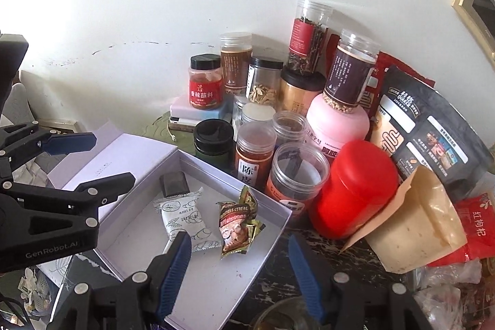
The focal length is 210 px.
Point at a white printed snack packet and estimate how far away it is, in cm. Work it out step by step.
Position in the image: (186, 217)
Edges: (177, 196), (197, 251)
Apparent span = √((197 - 177)² + (251 - 196)²) = 59 px
Physical span ≈ 8.7 cm
Depth = focal length · physical span / apparent span = 210 · 8.7 / 59 = 31.0 cm
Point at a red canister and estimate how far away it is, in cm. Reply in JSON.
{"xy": [357, 187], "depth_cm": 23.5}
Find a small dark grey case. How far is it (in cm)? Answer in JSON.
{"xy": [174, 181], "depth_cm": 34.0}
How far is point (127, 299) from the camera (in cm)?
6.1
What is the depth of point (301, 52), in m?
0.300
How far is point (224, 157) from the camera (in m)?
0.369
